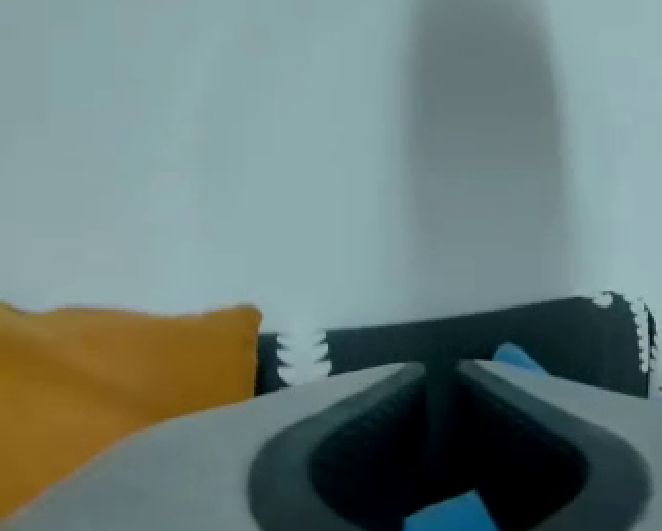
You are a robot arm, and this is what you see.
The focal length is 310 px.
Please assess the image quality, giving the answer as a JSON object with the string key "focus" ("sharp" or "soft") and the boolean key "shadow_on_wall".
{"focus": "soft", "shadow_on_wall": true}

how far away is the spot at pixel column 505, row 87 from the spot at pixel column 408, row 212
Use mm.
186

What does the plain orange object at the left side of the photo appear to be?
It appears to be a cushion or pillow.

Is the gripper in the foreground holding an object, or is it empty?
The gripper appears to be empty, with no object visible between its fingers.

